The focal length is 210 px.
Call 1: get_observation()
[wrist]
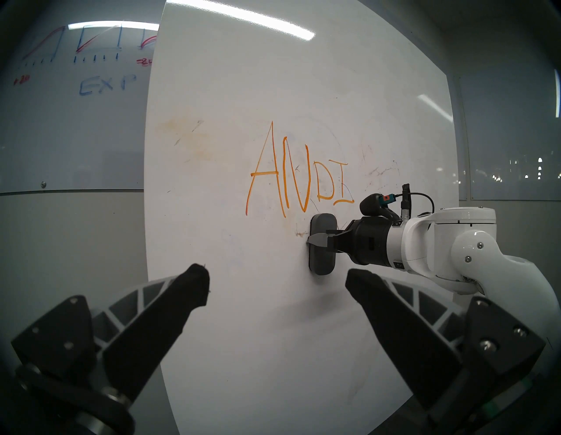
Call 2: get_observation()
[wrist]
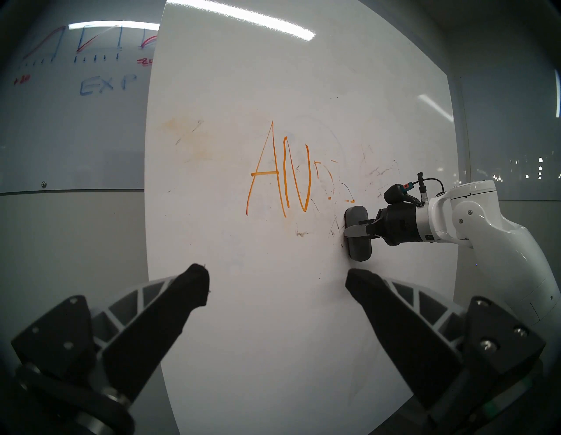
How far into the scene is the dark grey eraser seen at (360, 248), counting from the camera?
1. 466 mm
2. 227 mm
1
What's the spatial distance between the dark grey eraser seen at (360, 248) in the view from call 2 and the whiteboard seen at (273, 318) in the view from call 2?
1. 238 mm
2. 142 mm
1
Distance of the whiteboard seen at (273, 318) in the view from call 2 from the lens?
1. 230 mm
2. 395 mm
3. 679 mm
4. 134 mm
2
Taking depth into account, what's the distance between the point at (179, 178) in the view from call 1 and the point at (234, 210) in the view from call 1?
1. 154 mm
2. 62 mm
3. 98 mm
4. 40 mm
3
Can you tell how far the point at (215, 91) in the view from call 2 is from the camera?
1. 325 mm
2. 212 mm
1
